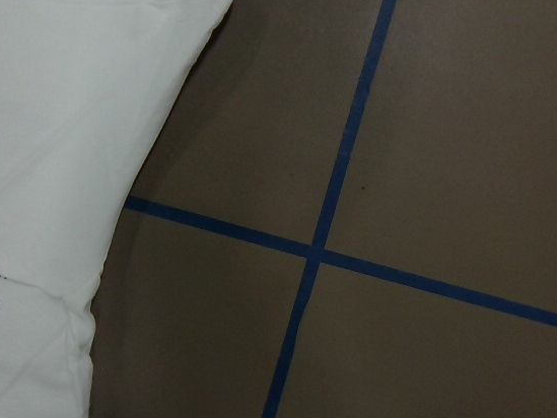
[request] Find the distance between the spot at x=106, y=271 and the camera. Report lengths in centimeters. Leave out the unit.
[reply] 34.9
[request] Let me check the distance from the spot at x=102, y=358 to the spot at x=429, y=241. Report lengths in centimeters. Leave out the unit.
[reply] 25.6
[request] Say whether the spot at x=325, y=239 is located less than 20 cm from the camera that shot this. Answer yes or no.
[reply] No
